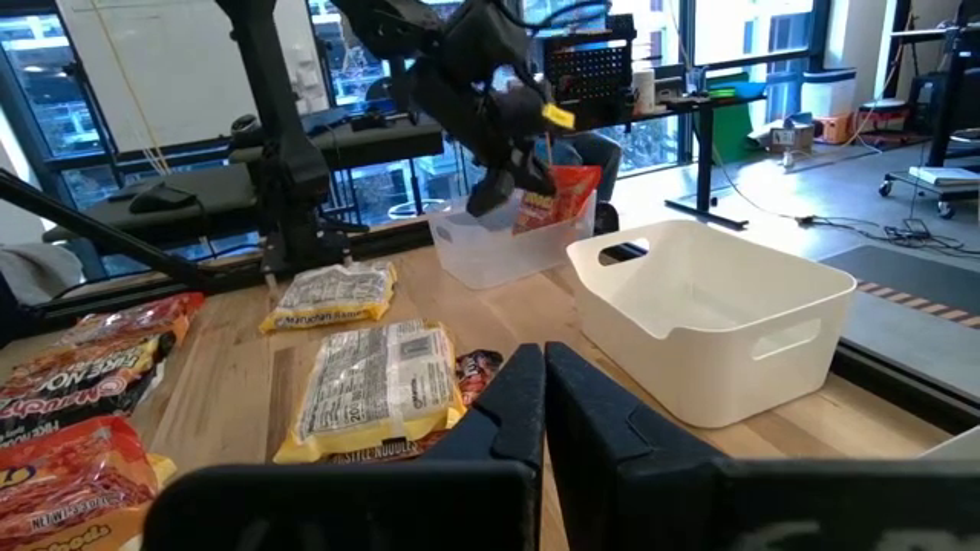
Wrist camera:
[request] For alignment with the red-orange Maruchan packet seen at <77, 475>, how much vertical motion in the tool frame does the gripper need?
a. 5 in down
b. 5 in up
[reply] a
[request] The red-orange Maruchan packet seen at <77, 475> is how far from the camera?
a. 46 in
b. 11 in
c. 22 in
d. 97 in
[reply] b
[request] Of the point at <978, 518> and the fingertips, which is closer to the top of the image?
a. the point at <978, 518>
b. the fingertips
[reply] b
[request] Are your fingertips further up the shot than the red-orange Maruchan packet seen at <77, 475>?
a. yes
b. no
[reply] a
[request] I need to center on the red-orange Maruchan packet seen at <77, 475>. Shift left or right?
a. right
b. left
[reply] b
